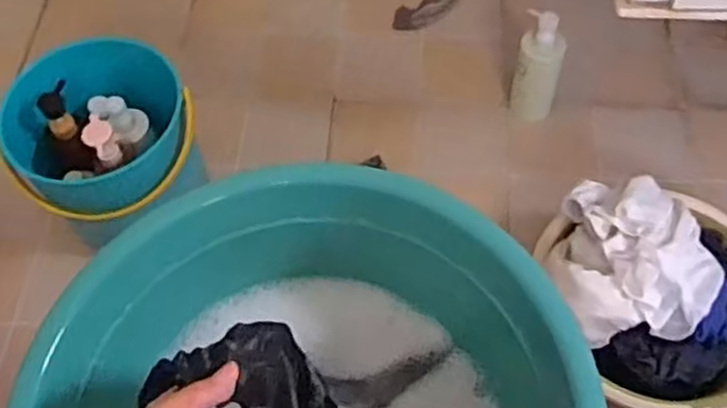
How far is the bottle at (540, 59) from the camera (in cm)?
124.7
